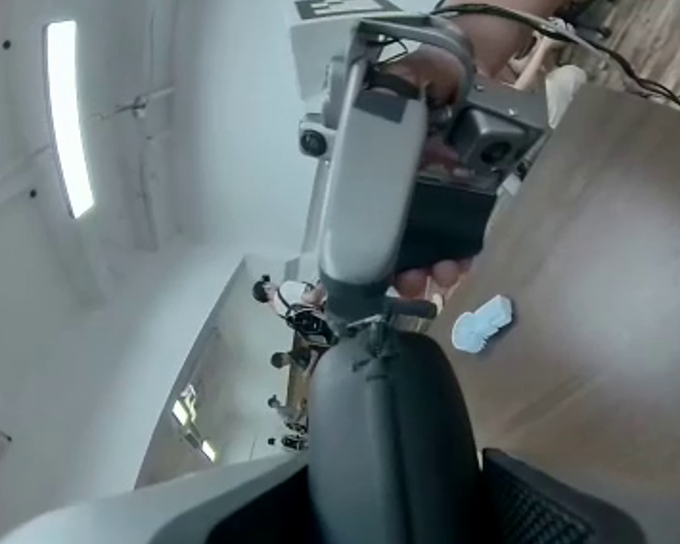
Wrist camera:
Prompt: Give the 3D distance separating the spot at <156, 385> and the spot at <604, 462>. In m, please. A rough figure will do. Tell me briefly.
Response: Best guess: 2.8 m.

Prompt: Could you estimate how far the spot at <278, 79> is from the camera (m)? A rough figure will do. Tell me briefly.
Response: Close to 2.4 m.

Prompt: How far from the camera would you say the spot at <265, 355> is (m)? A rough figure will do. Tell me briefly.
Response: The depth is 5.3 m.

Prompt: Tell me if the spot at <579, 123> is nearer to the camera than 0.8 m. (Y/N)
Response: Y.

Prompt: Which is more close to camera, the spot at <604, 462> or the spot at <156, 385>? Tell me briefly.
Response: The spot at <604, 462>, by the look of it.

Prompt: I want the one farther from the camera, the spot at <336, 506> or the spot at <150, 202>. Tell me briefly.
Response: The spot at <150, 202> lies farther out.

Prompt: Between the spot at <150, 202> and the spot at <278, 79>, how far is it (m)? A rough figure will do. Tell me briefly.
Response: Around 1.8 m.

